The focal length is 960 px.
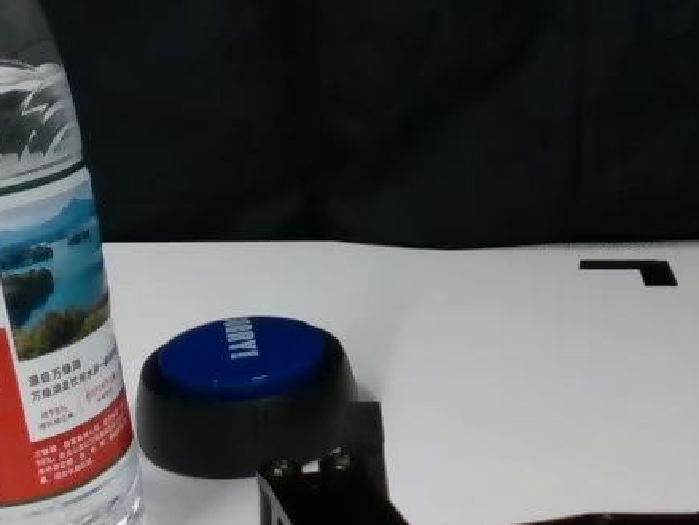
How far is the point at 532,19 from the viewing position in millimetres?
521

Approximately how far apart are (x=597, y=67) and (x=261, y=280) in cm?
21.8

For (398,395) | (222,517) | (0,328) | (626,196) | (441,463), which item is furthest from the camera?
(626,196)

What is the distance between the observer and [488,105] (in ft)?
1.788

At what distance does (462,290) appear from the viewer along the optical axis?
514 millimetres

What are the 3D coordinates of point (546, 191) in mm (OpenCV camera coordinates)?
(114, -41, 558)

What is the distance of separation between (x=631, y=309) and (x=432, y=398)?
0.133 meters

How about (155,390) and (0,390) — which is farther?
(155,390)

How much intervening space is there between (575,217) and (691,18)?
0.404 ft

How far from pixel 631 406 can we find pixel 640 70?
0.218 meters

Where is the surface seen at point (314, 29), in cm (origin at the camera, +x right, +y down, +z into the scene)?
(-2.0, -13.6, 56.4)

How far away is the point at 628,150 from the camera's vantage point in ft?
1.771

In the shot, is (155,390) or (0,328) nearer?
(0,328)

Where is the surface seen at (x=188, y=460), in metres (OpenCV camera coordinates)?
(-0.057, 0.071, 0.342)

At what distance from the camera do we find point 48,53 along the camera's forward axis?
0.851 feet

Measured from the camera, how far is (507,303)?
491 mm

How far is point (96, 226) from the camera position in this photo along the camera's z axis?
27.4 cm

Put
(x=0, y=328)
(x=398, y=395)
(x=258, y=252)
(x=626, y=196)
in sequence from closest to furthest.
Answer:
(x=0, y=328), (x=398, y=395), (x=626, y=196), (x=258, y=252)

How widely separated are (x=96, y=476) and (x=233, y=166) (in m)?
0.360

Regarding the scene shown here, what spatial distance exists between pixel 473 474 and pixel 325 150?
304 millimetres

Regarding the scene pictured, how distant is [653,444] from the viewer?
0.347 metres

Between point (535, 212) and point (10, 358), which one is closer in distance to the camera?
point (10, 358)

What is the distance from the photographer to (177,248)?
2.045 feet
